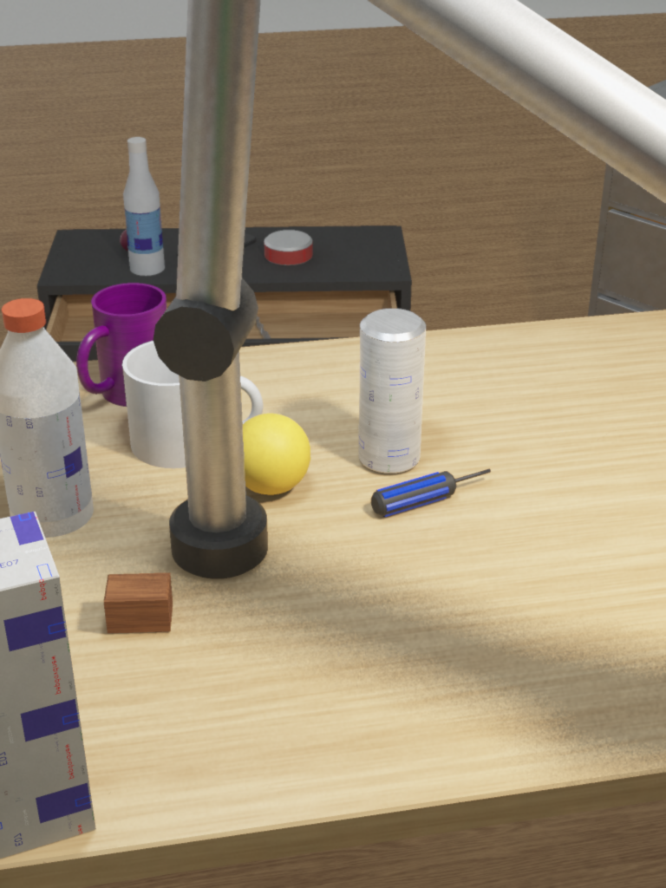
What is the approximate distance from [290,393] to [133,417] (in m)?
0.175

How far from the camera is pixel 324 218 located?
3.673 m

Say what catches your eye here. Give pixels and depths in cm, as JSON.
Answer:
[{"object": "mug", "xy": [118, 335], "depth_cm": 114.8}, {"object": "can", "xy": [391, 390], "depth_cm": 104.6}]

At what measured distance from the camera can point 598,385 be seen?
1222 millimetres

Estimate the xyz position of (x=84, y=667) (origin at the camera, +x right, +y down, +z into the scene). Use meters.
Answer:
(-0.172, 0.155, 0.896)

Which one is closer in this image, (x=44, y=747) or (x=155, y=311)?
(x=44, y=747)

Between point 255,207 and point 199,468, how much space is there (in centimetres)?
288.7

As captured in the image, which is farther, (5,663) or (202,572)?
(202,572)

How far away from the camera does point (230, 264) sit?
85.4cm

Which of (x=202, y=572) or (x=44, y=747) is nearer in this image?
(x=44, y=747)

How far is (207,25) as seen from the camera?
762mm

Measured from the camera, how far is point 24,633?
681 mm

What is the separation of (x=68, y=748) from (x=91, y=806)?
0.169 feet

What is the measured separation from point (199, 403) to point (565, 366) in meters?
0.472

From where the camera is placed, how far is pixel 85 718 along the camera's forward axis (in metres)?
0.854

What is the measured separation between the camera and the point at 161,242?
7.301ft

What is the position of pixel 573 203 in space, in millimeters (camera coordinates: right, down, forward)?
(701, -701, 3766)

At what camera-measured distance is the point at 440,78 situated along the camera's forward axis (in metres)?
4.768
